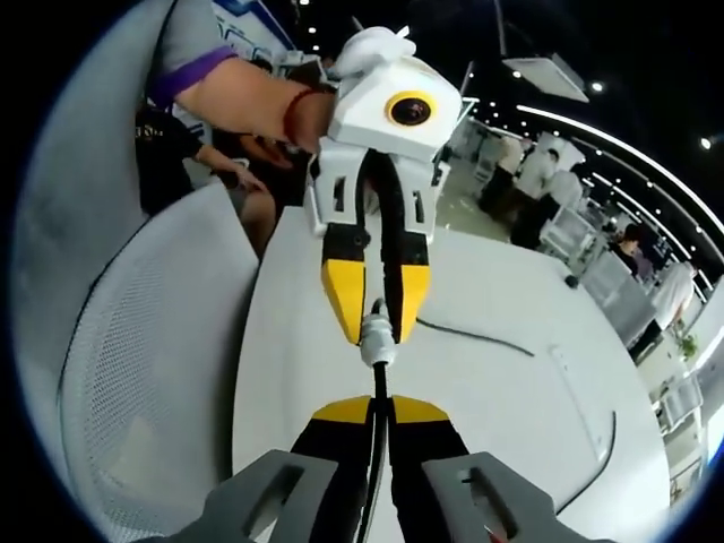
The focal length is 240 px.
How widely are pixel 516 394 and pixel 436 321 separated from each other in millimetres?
191

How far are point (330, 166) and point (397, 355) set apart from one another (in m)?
0.265

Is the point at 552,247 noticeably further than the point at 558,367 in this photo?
Yes

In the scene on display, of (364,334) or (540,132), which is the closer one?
(364,334)

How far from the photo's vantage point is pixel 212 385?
22.2cm

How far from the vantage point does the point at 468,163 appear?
14.805ft

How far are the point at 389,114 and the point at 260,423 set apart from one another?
295mm

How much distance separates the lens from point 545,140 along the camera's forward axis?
11.137 ft

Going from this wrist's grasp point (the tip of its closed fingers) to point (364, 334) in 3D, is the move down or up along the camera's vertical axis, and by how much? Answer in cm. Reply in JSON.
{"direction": "up", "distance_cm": 3.2}

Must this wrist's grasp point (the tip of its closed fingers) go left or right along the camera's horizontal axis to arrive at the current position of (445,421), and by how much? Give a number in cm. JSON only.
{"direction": "right", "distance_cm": 2.4}

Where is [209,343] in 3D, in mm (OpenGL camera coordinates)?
(-200, -77, -242)

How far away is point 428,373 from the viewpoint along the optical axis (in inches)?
12.29

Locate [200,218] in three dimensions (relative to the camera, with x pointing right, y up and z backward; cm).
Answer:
(-22.3, 8.2, -24.9)

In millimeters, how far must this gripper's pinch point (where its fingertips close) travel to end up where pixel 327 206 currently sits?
110

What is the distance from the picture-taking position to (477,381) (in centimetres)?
31.7

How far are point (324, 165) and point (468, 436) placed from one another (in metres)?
0.333

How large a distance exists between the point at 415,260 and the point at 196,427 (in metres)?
0.263

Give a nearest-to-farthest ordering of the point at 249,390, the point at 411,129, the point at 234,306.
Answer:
the point at 411,129, the point at 249,390, the point at 234,306

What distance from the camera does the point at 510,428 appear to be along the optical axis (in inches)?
10.25

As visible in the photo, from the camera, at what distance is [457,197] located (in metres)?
3.889

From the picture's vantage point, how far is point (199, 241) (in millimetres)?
248

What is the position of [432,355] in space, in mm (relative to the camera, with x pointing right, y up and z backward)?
(91, -110, -338)

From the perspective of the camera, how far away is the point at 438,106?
109 millimetres

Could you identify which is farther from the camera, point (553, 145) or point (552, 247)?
point (553, 145)

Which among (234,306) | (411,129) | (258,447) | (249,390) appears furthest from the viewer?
(234,306)

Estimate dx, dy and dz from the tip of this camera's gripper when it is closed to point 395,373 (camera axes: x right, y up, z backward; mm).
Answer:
(27, -60, -175)

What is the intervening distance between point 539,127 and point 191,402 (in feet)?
20.375
